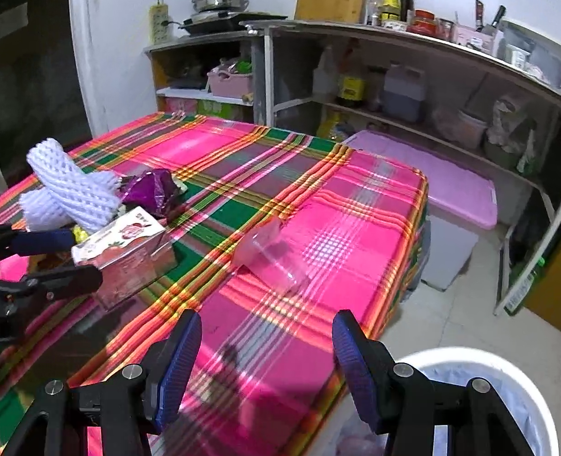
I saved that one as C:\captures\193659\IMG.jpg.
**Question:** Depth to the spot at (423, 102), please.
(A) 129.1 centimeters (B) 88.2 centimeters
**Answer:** B

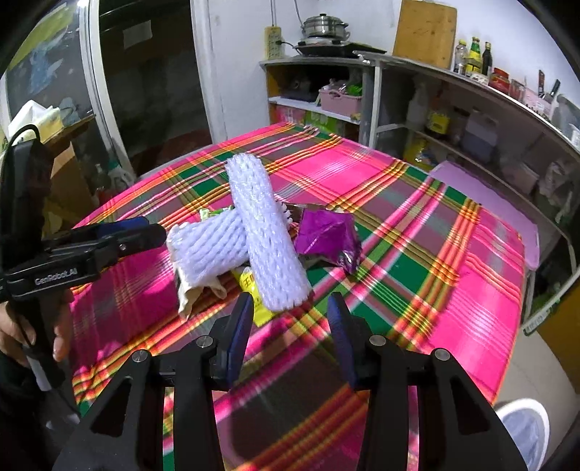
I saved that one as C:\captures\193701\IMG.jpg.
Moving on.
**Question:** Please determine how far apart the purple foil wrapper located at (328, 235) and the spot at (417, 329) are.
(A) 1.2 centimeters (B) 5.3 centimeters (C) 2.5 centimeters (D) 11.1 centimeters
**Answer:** D

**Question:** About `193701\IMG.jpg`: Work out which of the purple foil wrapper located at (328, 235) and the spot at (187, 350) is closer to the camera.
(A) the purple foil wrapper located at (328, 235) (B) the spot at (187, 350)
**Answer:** B

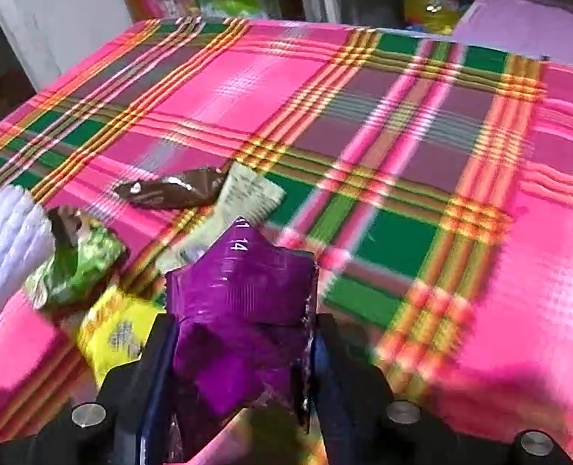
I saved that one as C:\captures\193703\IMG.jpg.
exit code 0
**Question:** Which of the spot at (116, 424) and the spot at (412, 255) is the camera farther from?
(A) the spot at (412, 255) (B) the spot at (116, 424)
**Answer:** A

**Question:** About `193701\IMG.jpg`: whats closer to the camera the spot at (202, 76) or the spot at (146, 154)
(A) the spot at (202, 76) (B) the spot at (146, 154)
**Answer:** A

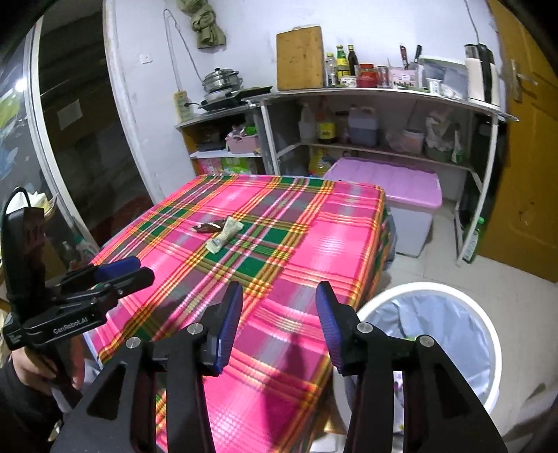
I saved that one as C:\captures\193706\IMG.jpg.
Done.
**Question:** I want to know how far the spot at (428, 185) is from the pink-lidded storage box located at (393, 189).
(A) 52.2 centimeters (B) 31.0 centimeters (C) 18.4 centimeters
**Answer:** C

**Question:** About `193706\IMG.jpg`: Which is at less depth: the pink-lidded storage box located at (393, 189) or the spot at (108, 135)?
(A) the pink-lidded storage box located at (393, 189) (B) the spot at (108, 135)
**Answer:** A

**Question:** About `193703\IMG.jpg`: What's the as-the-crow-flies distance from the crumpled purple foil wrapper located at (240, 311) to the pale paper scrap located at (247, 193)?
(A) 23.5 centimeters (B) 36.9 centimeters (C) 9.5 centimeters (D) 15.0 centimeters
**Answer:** D

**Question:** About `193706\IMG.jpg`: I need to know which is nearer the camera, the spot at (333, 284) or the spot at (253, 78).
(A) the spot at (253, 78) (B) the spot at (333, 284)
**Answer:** B

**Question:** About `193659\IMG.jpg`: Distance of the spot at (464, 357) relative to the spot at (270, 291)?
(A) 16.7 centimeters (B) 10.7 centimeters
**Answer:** A

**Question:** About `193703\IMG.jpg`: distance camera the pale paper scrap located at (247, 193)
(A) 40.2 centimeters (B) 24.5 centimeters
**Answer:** B

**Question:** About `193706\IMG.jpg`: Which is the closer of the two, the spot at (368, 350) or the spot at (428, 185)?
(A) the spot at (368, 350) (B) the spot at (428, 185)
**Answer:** A

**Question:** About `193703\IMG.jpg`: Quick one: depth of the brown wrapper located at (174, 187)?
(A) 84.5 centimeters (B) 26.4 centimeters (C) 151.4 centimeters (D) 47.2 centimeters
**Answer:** B

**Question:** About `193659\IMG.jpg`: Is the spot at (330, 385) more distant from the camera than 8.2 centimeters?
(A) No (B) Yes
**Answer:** B

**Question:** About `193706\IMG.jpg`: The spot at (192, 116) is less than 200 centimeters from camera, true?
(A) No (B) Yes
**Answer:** B

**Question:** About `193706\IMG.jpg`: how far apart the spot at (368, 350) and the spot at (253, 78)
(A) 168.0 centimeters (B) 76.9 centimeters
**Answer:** A

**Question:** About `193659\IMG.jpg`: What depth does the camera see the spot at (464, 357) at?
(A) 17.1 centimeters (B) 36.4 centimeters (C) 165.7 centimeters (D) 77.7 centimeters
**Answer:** A

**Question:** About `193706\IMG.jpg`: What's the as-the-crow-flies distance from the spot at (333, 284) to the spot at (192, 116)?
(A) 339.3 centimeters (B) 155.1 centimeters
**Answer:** B

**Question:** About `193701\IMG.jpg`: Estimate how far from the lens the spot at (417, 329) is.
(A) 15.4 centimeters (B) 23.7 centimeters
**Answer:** A

